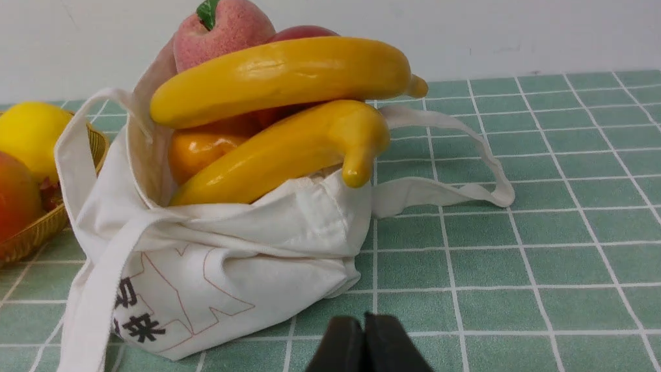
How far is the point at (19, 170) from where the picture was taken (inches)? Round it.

16 in

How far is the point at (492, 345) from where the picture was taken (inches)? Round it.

13 in

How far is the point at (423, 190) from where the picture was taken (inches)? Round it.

17 in

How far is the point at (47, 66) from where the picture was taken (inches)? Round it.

25 in

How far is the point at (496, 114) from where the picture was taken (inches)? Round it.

22 in

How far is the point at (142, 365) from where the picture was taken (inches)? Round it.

13 in

